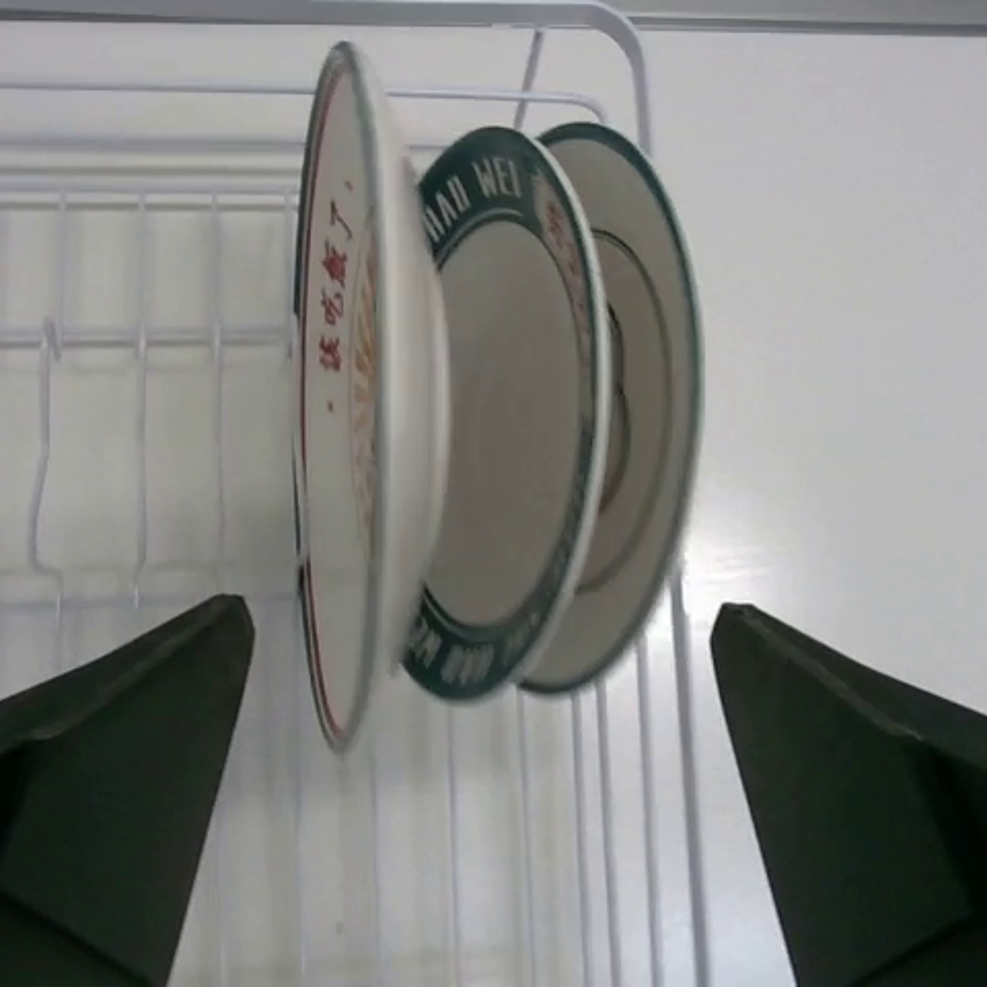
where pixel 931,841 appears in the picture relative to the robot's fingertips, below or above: below
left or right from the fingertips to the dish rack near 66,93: left
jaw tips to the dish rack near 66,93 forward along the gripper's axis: 29.4 centimetres
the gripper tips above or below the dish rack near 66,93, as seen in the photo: below
